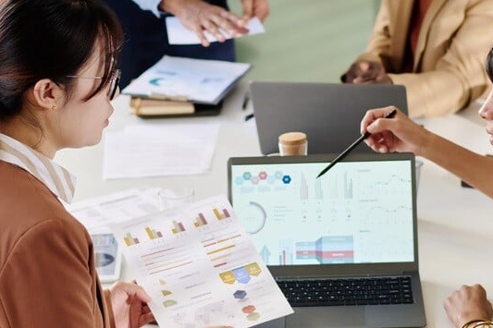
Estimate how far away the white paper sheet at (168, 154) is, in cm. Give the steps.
Edge pixels: (102, 152), (215, 149)
Real span ≈ 23.7 cm
Span in pixels = sqrt((215 - 102)^2 + (152 - 149)^2) = 113 px
Focal length ≈ 1280 px
Depth = focal length * real span / span in pixels = 1280 * 23.7 / 113 = 268.5 cm
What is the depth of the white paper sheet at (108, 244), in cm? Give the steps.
Edge pixels: (83, 225), (160, 190)
Real span ≈ 15.6 cm
Span in pixels = sqrt((160 - 83)^2 + (225 - 190)^2) = 85 px
Depth = focal length * real span / span in pixels = 1280 * 15.6 / 85 = 234.9 cm
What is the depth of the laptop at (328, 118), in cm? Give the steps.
Edge pixels: (252, 114), (409, 114)
Real span ≈ 30.3 cm
Span in pixels = 409 - 252 = 157 px
Depth = focal length * real span / span in pixels = 1280 * 30.3 / 157 = 247.0 cm
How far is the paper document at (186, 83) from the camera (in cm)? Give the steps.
Edge pixels: (121, 93), (250, 65)
Real span ≈ 30.3 cm
Span in pixels = sqrt((250 - 121)^2 + (93 - 65)^2) = 132 px
Depth = focal length * real span / span in pixels = 1280 * 30.3 / 132 = 293.8 cm
